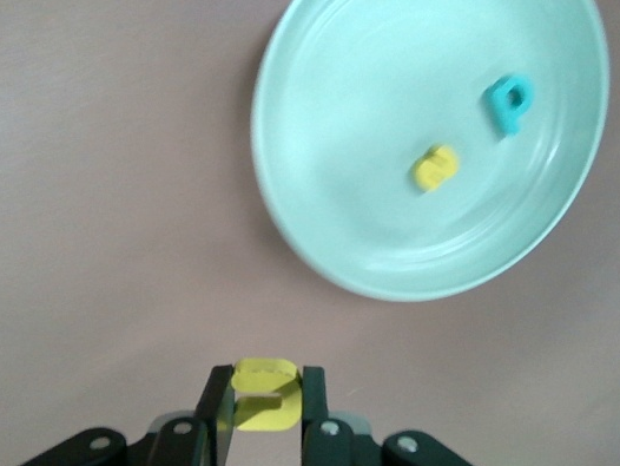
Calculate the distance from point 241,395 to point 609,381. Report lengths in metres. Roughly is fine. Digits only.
0.35
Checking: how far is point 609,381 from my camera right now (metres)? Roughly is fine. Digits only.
0.37
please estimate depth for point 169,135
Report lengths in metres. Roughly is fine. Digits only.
0.24
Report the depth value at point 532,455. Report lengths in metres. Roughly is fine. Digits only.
0.38
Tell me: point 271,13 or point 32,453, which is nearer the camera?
point 271,13
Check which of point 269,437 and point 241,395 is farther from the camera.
point 269,437
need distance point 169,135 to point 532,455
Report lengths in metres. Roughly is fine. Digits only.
0.38
